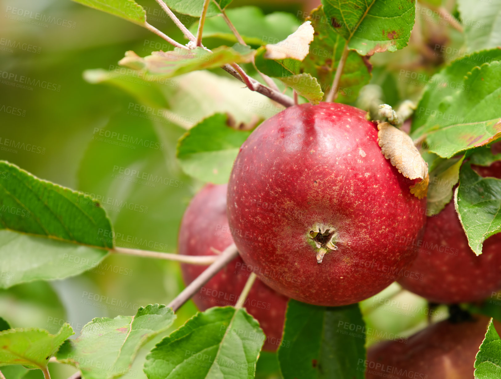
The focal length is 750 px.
Please report the distance between the lens and the green leaf at pixel (186,60).
Options: 65.8 centimeters | 24.9 centimeters | 40.4 centimeters | 15.3 centimeters
24.9 centimeters

I need to know which is nearer the camera, the surface at (16,198) or the ripe red apple at pixel (322,206).
Options: the ripe red apple at pixel (322,206) | the surface at (16,198)
the ripe red apple at pixel (322,206)

Camera-to-yellowing leaf at pixel (404,156) range?
Options: 58.4 centimeters | 27.6 centimeters
27.6 centimeters

What's the distance to the surface at (267,156) from the camera position?
Options: 4.9 centimeters | 27.9 centimeters | 15.6 centimeters | 8.8 centimeters
27.9 centimeters

